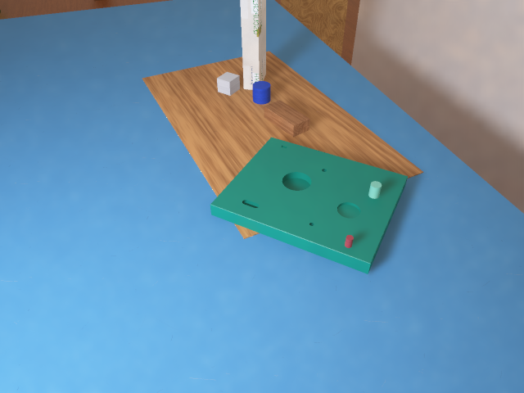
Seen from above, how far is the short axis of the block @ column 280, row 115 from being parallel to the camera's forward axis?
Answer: approx. 53 deg
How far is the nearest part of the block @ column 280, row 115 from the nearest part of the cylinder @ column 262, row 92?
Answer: approx. 32 mm
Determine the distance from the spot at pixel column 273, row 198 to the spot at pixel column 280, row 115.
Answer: approx. 182 mm
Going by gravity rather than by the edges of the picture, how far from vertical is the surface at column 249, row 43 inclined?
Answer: approx. 0 deg
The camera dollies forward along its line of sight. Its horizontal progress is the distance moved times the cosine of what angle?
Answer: approx. 42 deg
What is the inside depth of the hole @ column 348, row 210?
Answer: approx. 4 mm
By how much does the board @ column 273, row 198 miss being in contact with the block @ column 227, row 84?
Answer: approx. 164 mm
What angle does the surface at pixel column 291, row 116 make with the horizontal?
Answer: approx. 0 deg
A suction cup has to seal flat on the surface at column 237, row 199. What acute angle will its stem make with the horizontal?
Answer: approx. 89 deg
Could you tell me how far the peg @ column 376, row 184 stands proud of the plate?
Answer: approx. 16 mm
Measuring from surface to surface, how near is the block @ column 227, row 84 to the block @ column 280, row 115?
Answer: approx. 91 mm
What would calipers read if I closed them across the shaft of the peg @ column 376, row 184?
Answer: approx. 12 mm
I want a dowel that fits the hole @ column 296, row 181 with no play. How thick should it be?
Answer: approx. 36 mm
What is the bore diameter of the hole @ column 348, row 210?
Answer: approx. 26 mm
